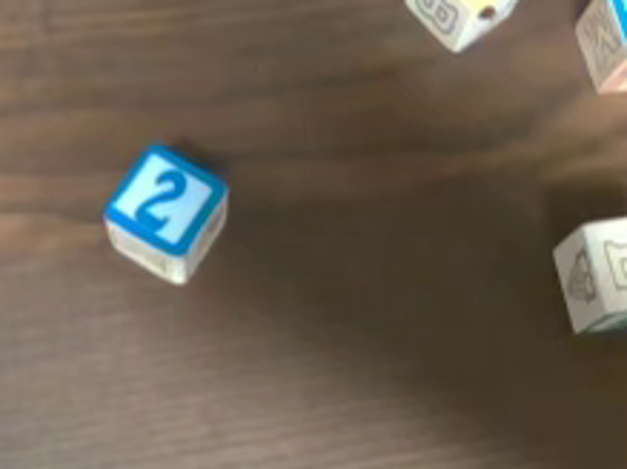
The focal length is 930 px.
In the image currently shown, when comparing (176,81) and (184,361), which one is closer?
(184,361)

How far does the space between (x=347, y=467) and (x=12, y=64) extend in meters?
0.187

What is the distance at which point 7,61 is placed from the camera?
0.335 metres

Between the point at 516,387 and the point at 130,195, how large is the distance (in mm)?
143

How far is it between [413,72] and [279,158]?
0.202 feet

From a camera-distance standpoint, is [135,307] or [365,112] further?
[365,112]

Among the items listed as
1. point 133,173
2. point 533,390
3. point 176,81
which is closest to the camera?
point 133,173

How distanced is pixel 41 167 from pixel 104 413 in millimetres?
90

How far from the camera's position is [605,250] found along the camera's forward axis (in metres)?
0.301

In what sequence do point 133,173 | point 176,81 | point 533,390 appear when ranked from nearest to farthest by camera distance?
point 133,173
point 533,390
point 176,81

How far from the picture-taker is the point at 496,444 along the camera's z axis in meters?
0.308

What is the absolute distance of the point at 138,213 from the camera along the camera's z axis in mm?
289

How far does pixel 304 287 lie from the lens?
318mm

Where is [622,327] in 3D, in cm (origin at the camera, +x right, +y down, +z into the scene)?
(10.5, 3.2, 32.6)

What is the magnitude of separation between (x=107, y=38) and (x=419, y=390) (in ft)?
0.557

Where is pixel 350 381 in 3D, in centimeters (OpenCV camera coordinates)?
(1.2, 4.9, 30.9)

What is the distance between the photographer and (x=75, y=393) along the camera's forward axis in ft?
0.978

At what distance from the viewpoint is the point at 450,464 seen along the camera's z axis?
304 mm

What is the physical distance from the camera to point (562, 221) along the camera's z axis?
337mm

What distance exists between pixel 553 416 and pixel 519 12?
15.4 cm

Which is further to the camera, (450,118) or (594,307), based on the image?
(450,118)

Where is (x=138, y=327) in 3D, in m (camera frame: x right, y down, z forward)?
(-0.059, 0.031, 0.307)

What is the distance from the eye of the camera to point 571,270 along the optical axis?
1.046 feet
